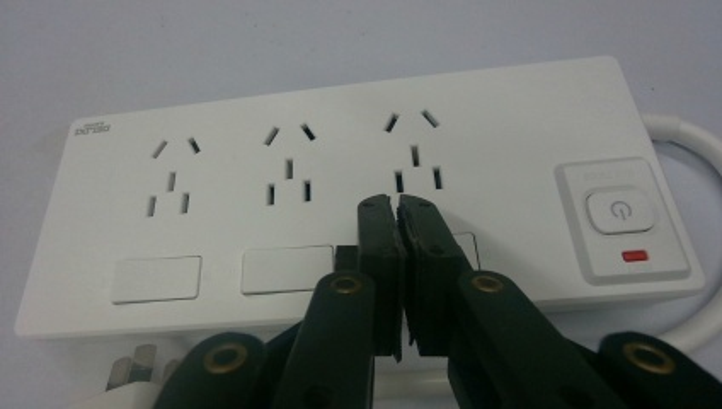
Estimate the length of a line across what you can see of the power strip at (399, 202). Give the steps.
True span ≈ 21.0 cm
Edge pixels: (39, 242), (662, 174)
Span in the image = √((662 - 39)² + (242 - 174)²) = 627 px
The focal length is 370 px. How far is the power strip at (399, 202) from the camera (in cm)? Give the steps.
Distance from the camera = focal length × true span / span in the image = 370 × 21.0 / 627 = 12.4 cm
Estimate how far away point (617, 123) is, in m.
0.123
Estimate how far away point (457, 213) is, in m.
0.117
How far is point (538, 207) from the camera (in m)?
0.115
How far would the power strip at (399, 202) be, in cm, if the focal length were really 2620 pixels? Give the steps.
Distance from the camera = focal length × true span / span in the image = 2620 × 21.0 / 627 = 87.8 cm
